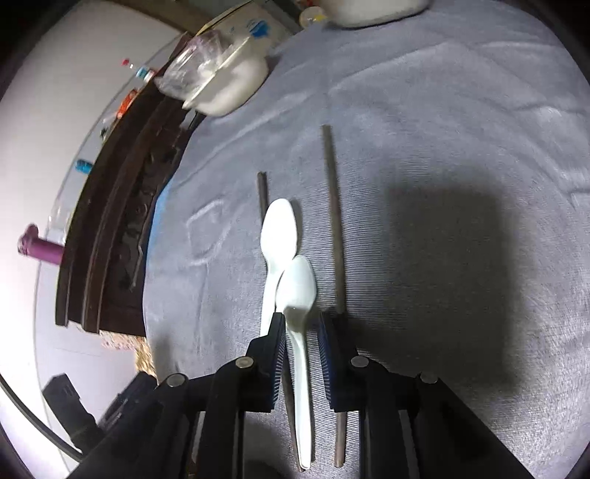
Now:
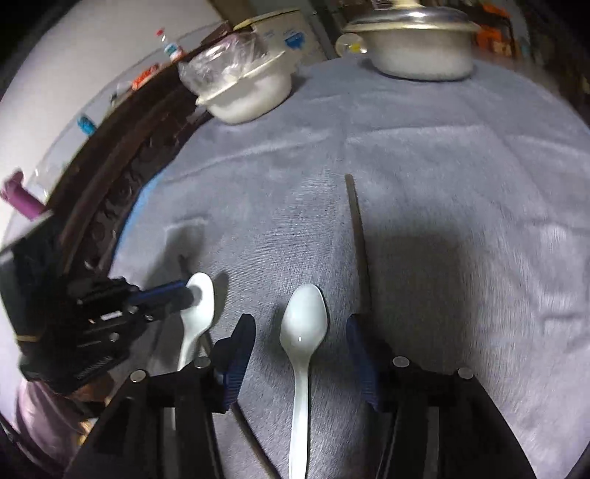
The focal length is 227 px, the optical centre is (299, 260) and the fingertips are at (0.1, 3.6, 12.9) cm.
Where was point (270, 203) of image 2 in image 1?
[274, 163]
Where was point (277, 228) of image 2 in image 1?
[287, 180]
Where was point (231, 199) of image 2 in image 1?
[239, 174]
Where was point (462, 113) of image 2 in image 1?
[428, 38]
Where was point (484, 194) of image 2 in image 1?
[469, 95]
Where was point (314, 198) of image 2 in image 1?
[313, 145]
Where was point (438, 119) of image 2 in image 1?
[408, 48]
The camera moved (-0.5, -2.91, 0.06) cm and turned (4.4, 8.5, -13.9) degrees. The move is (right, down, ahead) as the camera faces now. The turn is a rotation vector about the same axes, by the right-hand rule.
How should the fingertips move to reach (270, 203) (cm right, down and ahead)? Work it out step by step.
Same point in image 1: (274, 163)
Lens distortion: too large to triangulate
Depth by eye ~ 19.4 cm
Right of the camera = (x - centre x) * depth / focal length = (270 - 299) * 19.4 / 227 = -2.5 cm
Down from the camera = (y - centre y) * depth / focal length = (203 - 260) * 19.4 / 227 = -4.9 cm
Offset = (right, down, depth) - fingertips = (-2.5, -4.9, 19.4) - (0.1, 3.6, 12.9) = (-2.6, -8.5, 6.5) cm
Would the fingertips close on that exact spot? no
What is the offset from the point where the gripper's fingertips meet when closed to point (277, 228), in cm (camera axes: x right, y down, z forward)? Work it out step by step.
Same point in image 1: (287, 180)
Lens distortion: too large to triangulate
Depth by eye ~ 17.6 cm
Right of the camera = (x - centre x) * depth / focal length = (277 - 299) * 17.6 / 227 = -1.7 cm
Down from the camera = (y - centre y) * depth / focal length = (228 - 260) * 17.6 / 227 = -2.5 cm
Offset = (right, down, depth) - fingertips = (-1.7, -2.5, 17.6) - (0.1, 3.6, 12.9) = (-1.8, -6.1, 4.7) cm
Would the fingertips close on that exact spot? no
